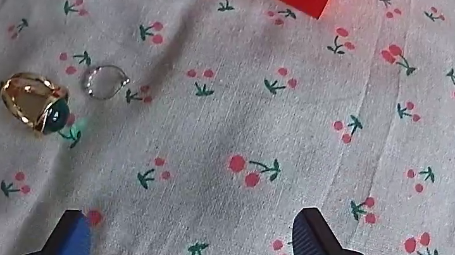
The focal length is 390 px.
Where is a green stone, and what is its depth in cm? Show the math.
Position in the image: (37, 104)
Opposite edges: (23, 123), (48, 78)
Apparent size = √((48 − 23)² + (123 − 78)²) = 51 px
True size ≈ 2.0 cm
Depth = focal length × true size ÷ apparent size = 390 × 2.0 ÷ 51 = 15.3 cm
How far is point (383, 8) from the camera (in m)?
0.174
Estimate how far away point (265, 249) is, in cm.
13.6
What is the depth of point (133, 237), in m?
0.138
